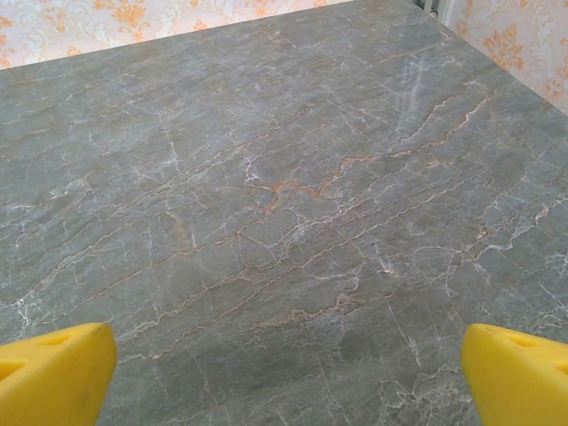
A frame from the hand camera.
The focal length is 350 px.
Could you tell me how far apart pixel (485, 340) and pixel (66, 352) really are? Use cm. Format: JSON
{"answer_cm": 9.7}
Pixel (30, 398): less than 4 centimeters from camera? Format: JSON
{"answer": false}
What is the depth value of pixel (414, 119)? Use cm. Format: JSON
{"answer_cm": 24.9}
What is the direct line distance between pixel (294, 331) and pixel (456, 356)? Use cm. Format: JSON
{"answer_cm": 7.0}
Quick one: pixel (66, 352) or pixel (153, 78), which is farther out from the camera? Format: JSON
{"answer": "pixel (153, 78)"}
